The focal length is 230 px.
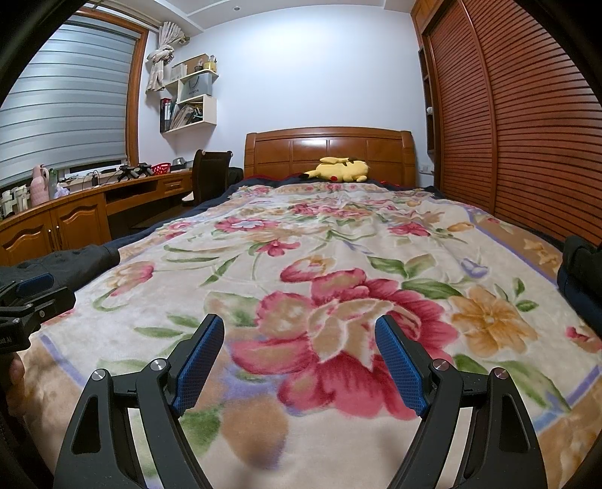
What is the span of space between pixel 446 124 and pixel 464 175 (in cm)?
42.3

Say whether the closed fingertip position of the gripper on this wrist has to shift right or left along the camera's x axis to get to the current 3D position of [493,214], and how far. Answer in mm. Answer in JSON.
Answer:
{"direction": "right", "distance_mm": 857}

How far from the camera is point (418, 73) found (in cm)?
136.7

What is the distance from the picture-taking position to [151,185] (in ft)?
4.258

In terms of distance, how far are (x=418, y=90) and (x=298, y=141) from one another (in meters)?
1.181

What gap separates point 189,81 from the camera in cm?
144.6

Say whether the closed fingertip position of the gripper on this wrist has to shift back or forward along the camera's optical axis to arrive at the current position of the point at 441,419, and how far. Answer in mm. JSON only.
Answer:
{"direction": "back", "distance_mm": 81}

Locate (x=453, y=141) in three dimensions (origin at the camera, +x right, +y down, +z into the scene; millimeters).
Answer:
(926, -694, 1063)

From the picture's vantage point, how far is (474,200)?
0.923m

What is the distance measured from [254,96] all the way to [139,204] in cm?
130.0

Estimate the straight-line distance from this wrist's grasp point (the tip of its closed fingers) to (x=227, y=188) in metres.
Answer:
1.614

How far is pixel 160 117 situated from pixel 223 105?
59.4 centimetres

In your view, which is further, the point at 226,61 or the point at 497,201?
the point at 226,61

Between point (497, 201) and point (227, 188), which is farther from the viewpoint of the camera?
point (227, 188)

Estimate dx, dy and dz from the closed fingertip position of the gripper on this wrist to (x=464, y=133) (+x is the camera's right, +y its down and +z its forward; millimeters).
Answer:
(905, -716, 789)

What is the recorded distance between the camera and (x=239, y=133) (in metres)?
1.797

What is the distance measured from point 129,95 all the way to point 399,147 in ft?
7.369

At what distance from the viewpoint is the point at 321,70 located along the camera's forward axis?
4.929 ft

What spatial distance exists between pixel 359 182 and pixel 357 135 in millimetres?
465

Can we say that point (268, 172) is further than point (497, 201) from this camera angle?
Yes

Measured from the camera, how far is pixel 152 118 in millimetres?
1478

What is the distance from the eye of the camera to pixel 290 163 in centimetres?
176.7

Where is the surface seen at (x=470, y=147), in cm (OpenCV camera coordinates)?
(89.6, -57.8, 89.4)

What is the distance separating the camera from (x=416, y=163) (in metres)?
1.698

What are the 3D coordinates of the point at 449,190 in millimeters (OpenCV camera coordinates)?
(921, -407, 1193)
